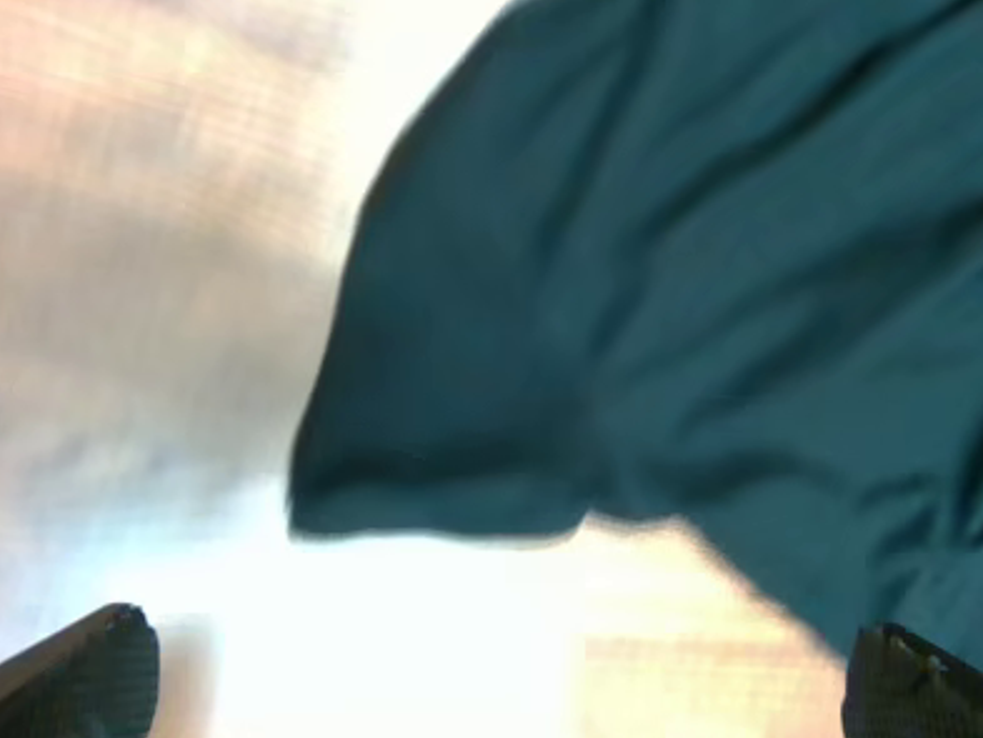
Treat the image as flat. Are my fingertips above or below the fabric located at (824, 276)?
Below
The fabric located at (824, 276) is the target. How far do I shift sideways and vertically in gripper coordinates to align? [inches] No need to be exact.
5 to the right and 2 down
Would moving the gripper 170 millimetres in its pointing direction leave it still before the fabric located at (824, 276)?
Yes
